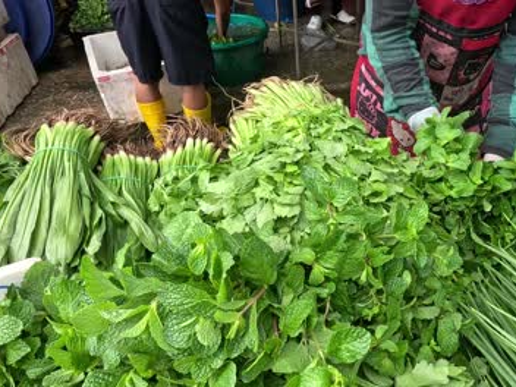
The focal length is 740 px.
The breadth of the vegetable bundle at (132, 195) is about 13 cm.
Measured from the camera, the closer of the white plastic crate at (120, 78) and the vegetable bundle at (132, 195) is the vegetable bundle.
Looking at the yellow rubber boot at (154, 119) and the green plastic bucket, what sits nearer the lens is the yellow rubber boot.
